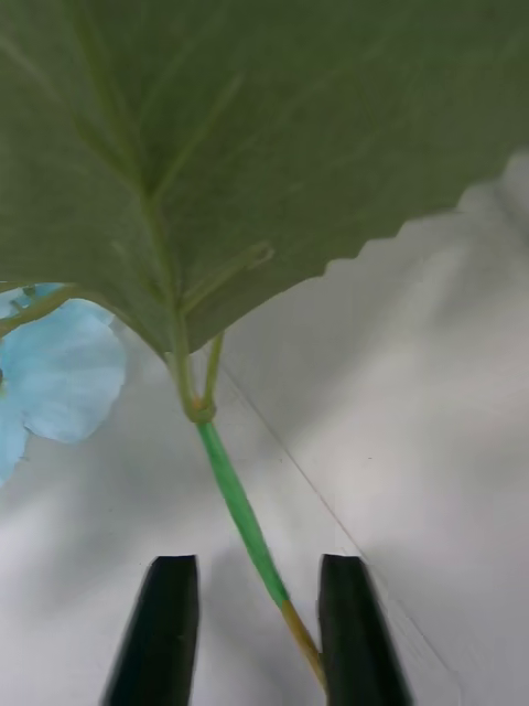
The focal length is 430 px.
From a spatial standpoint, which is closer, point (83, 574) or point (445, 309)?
point (83, 574)

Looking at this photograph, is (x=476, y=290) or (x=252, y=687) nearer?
(x=252, y=687)

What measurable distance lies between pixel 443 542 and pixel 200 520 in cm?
6.9

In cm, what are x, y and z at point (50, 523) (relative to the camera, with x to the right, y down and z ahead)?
(-5.9, 4.7, 11.9)

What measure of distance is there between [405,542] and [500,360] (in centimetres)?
6.3

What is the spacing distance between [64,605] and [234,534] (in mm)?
49

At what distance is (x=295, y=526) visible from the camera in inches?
4.75

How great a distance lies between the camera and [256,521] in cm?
12.1

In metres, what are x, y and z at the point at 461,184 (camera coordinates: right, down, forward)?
(0.068, -0.058, 0.147)

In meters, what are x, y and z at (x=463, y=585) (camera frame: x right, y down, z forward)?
(0.056, 0.064, 0.118)

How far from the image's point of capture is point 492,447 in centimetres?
12.7

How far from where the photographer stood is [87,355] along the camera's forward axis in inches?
5.06

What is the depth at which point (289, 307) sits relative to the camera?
0.136 metres

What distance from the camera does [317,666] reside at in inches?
4.42

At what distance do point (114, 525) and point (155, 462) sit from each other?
20 mm

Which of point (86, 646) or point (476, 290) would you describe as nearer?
point (86, 646)

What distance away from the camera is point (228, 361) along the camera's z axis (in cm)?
13.1

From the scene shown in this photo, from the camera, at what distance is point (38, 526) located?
11.9 cm

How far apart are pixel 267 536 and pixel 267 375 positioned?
4.6cm

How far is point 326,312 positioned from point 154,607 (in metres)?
0.091

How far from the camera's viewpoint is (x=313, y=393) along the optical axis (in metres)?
0.129
